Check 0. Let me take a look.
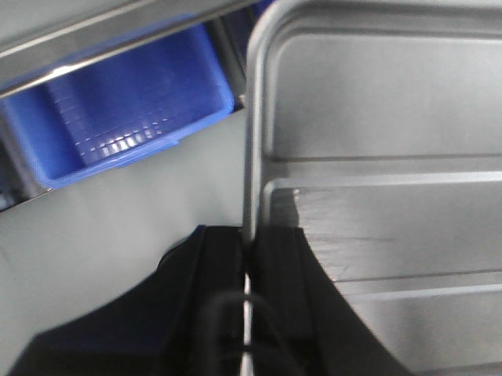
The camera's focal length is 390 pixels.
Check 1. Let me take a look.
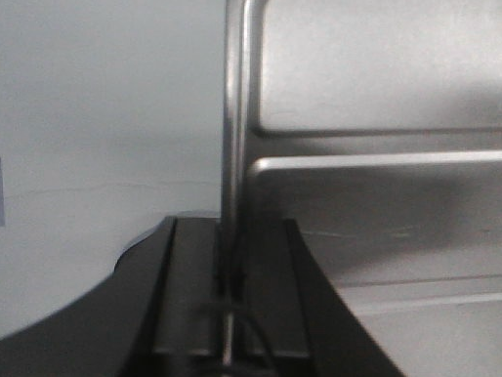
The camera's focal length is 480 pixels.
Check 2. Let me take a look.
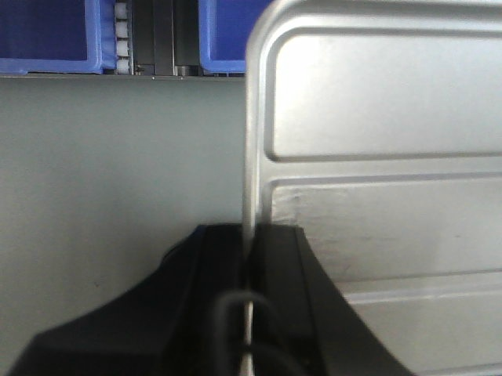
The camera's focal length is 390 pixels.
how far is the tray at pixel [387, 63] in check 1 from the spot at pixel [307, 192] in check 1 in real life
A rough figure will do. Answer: About 38mm
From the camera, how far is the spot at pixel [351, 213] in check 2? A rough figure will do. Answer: About 133mm
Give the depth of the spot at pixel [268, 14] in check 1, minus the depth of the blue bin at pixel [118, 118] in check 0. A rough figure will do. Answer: -689mm
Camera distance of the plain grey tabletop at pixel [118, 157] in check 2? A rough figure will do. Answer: About 929mm
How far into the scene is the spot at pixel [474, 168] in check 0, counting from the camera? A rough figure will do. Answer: About 137mm
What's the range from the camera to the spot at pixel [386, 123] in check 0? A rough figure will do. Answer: About 130mm
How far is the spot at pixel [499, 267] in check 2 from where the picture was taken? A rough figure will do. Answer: About 150mm
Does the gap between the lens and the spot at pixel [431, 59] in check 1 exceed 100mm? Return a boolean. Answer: True
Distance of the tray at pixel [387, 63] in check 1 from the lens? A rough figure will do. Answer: About 120mm
